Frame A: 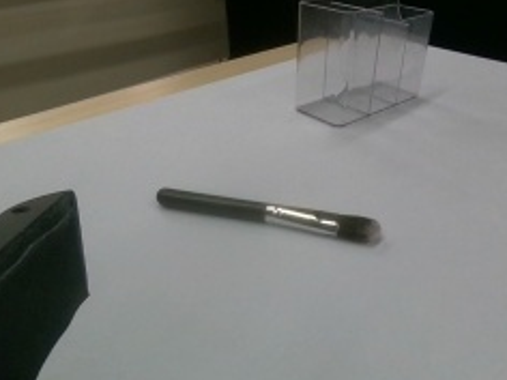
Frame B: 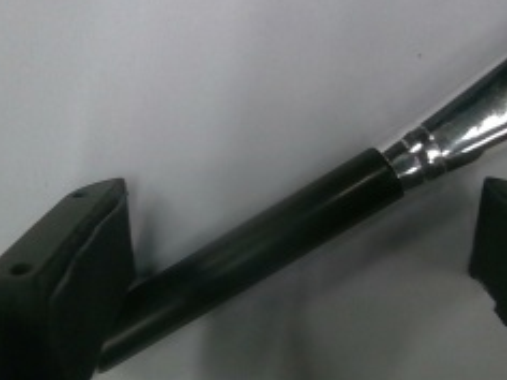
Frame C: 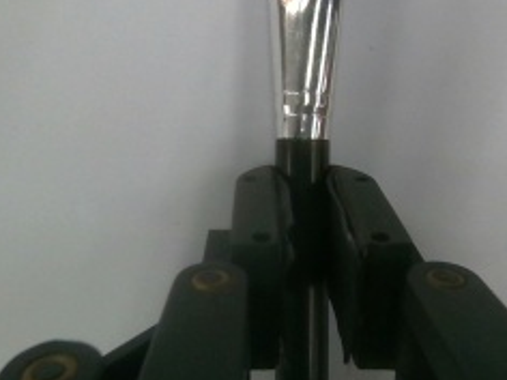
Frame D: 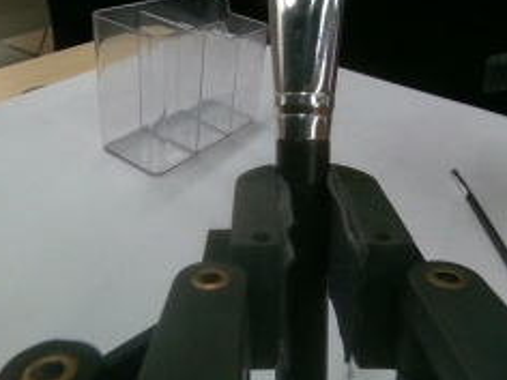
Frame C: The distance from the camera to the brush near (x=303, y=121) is 8.9 cm.
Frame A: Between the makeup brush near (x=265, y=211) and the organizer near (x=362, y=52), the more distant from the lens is the organizer.
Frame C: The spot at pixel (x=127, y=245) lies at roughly 11.0 cm from the camera.
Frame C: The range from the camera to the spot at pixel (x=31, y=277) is 10.9 cm.
